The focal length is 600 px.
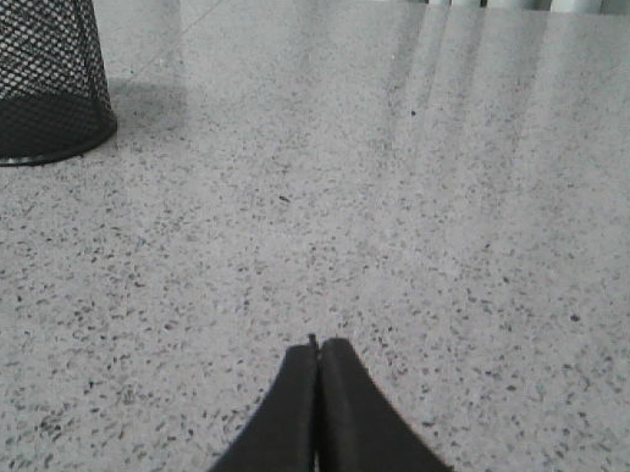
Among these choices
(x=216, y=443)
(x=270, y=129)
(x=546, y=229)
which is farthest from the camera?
(x=270, y=129)

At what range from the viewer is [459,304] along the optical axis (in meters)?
0.212

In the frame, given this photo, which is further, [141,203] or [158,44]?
[158,44]

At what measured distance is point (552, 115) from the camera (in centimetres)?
35.0

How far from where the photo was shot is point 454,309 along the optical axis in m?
0.209

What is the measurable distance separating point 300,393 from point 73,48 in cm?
23.9

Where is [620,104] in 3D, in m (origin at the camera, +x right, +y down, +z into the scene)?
(0.186, -0.080, 0.364)

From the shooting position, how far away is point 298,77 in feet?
1.285

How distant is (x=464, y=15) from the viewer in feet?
1.696

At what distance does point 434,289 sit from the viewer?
218 millimetres

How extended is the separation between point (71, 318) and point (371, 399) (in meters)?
0.143

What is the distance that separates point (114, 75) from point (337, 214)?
8.26 inches

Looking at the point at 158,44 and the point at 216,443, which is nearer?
the point at 216,443

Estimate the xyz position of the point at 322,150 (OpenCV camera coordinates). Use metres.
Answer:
(0.004, -0.044, 0.306)

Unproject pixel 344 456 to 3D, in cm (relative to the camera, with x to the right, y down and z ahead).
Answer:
(0.4, 2.8, 7.6)

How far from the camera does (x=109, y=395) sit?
176 millimetres

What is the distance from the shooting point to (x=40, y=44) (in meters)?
0.262

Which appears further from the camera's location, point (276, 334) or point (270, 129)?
point (270, 129)

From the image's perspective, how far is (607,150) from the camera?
314mm

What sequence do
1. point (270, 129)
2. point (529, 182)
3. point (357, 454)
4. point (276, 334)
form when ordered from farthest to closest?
point (270, 129) → point (529, 182) → point (276, 334) → point (357, 454)

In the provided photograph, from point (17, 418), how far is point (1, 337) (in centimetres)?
3.6

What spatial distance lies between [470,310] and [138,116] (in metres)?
0.218

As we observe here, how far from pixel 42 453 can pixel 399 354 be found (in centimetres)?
10.5
